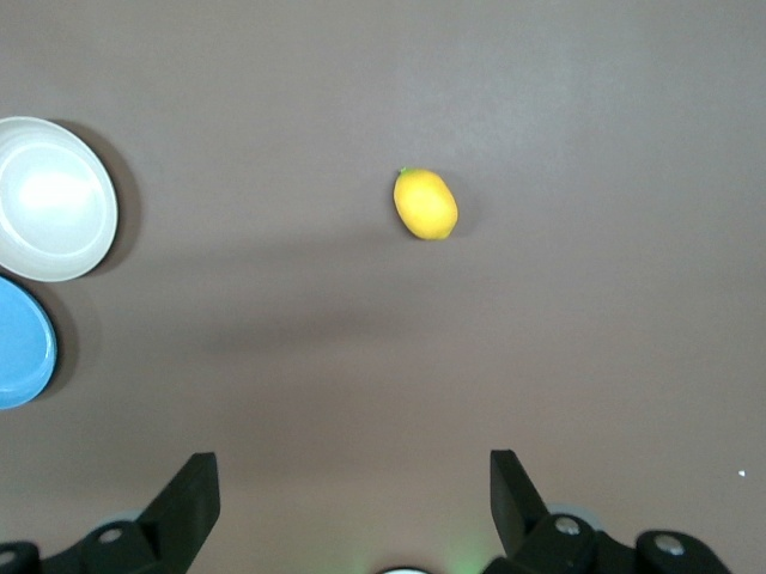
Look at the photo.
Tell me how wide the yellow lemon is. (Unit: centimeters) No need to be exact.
approx. 7 centimetres
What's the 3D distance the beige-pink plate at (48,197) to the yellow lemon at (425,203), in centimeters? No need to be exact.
approx. 47 centimetres
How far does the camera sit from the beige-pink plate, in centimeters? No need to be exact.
approx. 57 centimetres
